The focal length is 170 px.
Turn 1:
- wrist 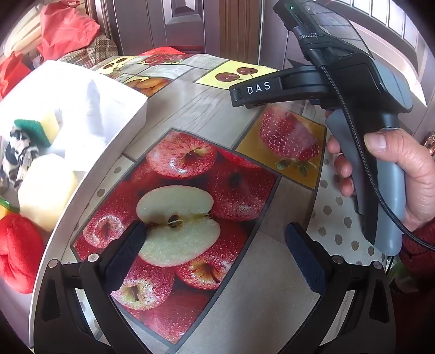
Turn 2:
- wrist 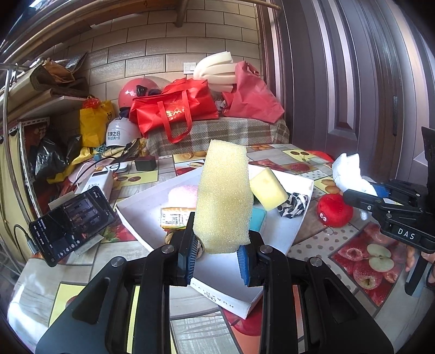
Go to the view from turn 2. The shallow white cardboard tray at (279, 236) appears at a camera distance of 22.3 centimeters.
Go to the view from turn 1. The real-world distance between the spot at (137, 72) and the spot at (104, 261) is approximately 37.6 centimeters.
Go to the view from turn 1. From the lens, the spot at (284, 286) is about 8.9 centimeters away.
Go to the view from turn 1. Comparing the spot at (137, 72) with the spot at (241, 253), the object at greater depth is the spot at (137, 72).
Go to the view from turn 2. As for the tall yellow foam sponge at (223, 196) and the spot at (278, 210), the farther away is the spot at (278, 210).
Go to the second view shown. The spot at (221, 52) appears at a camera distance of 92.2 centimeters.
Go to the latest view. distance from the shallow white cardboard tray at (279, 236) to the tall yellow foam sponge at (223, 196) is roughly 19.0 centimeters
